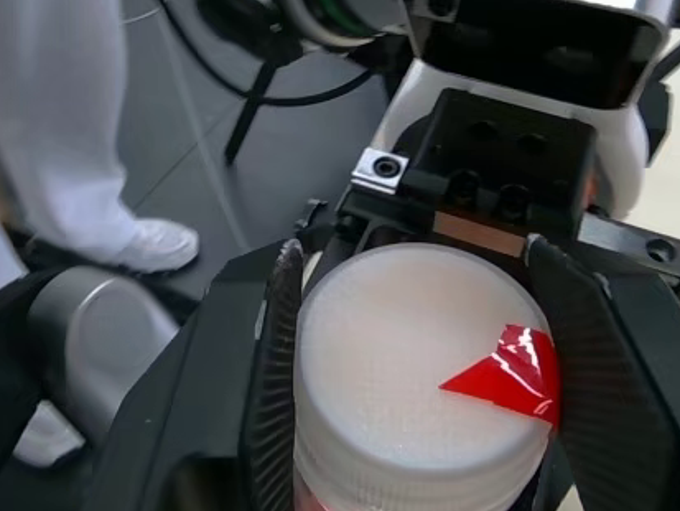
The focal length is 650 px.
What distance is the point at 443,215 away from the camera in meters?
0.118

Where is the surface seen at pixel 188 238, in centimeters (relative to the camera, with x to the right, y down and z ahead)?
(-25.9, -3.1, 111.4)

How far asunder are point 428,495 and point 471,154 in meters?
0.066

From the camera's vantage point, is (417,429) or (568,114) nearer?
(417,429)

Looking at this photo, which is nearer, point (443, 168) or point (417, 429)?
point (417, 429)

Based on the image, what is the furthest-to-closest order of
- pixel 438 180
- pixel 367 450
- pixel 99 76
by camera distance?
pixel 99 76, pixel 438 180, pixel 367 450

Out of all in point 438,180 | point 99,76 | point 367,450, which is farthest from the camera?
point 99,76

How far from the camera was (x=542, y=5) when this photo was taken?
89mm

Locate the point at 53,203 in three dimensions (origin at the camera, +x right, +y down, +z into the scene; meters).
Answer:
(-0.417, -0.077, 0.945)

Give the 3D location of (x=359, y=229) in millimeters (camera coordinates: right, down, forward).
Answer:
(4, -5, 126)

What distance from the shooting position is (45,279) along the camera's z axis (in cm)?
44.0

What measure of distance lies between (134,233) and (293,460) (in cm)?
103.5

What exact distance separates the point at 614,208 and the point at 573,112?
0.097ft

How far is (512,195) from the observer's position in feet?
0.390

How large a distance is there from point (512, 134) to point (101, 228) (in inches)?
38.41

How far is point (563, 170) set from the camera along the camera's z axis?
121mm

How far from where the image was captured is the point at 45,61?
0.824 metres

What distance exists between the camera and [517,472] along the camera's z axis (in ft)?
0.280

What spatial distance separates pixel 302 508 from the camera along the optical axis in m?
0.100

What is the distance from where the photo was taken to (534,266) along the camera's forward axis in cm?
10.1

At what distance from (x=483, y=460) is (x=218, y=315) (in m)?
0.038

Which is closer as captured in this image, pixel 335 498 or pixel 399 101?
pixel 335 498
